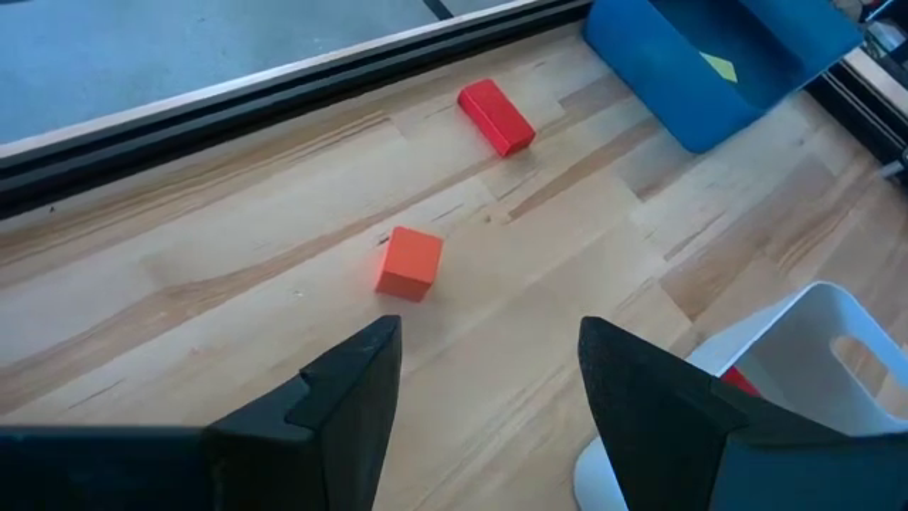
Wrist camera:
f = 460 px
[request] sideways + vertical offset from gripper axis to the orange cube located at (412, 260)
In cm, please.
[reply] left 3.6 and down 3.2
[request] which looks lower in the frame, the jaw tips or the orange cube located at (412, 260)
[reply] the jaw tips
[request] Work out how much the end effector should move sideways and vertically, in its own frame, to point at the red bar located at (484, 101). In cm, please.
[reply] right 1.0 and up 4.9
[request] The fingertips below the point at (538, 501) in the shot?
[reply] no
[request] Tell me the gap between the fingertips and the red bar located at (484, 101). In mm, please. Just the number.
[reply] 279
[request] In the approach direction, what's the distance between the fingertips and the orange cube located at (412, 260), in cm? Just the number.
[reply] 14.5
